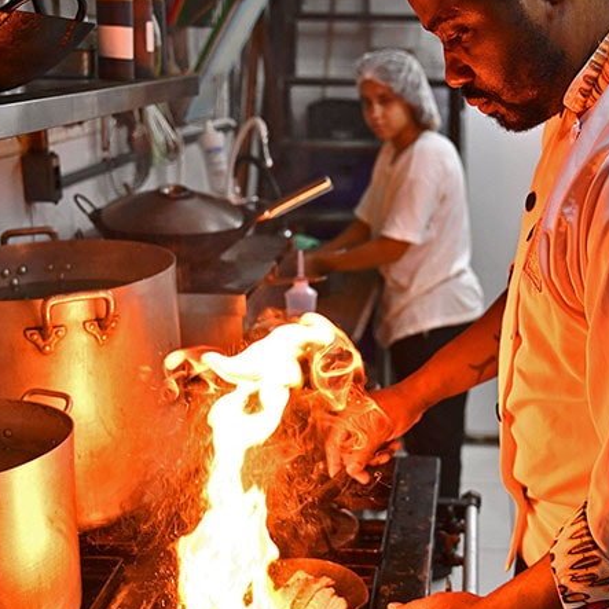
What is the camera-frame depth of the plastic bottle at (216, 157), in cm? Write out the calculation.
Opposite edges: (207, 119), (224, 196)
Real size across the view ≈ 26.7 cm
Size in pixels = √((224 - 207)² + (196 - 119)²) = 79 px
Focal length ≈ 940 px
Distance from the camera = focal length · real size / size in pixels = 940 · 26.7 / 79 = 317.7 cm
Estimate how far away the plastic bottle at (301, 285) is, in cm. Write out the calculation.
Opposite edges: (300, 249), (300, 316)
Real size across the view ≈ 16.5 cm
Size in pixels = 316 - 249 = 67 px
Distance from the camera = focal length · real size / size in pixels = 940 · 16.5 / 67 = 231.5 cm
